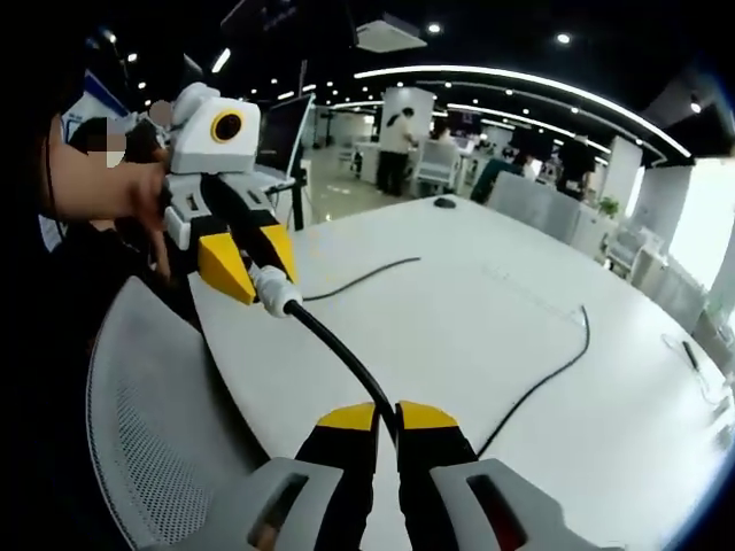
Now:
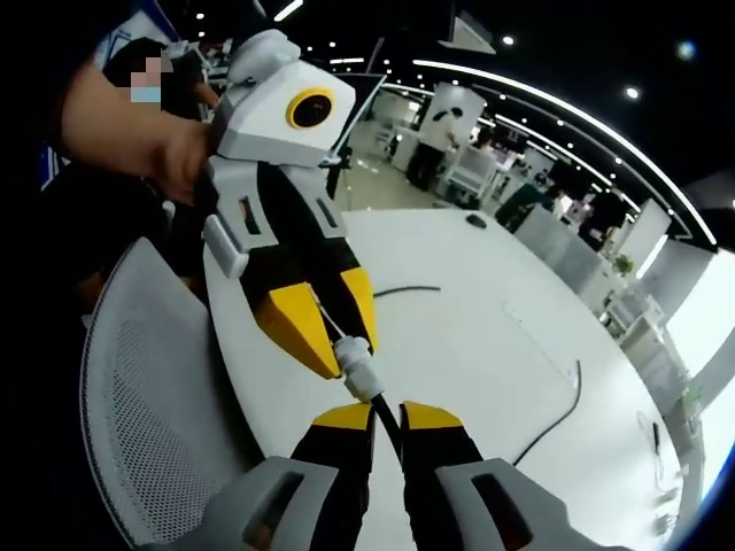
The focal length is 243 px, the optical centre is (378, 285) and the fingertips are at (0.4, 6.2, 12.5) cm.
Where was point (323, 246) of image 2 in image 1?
[248, 215]
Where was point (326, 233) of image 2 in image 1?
[251, 207]
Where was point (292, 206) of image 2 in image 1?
[224, 199]
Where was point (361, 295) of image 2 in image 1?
[279, 242]
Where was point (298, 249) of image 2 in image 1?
[229, 220]
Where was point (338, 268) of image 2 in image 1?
[258, 224]
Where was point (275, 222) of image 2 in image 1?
[212, 205]
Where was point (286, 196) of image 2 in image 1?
[220, 195]
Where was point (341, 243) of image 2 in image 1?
[261, 212]
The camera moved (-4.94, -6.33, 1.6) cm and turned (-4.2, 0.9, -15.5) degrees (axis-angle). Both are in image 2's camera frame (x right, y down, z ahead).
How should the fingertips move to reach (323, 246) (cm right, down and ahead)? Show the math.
In image 1: (248, 215)
Lens distortion: too large to triangulate
Depth ≈ 13.3 cm
Right of the camera = (x - centre x) * depth / focal length = (323 - 378) * 13.3 / 243 = -3.0 cm
Down from the camera = (y - centre y) * depth / focal length = (246 - 285) * 13.3 / 243 = -2.1 cm
From the fingertips = (right, down, depth) - fingertips = (-3.0, -2.1, 13.3) - (0.4, 6.2, 12.5) = (-3.4, -8.3, 0.8) cm
Is that point where the fingertips would close? no
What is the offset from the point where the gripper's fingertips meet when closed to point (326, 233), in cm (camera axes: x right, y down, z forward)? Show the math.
In image 1: (251, 207)
Lens distortion: too large to triangulate
Depth ≈ 13.5 cm
Right of the camera ≈ -3.0 cm
Down from the camera ≈ -3.0 cm
From the fingertips = (right, down, depth) - fingertips = (-3.0, -3.0, 13.5) - (0.4, 6.2, 12.5) = (-3.4, -9.2, 1.0) cm
Is that point where the fingertips would close? no
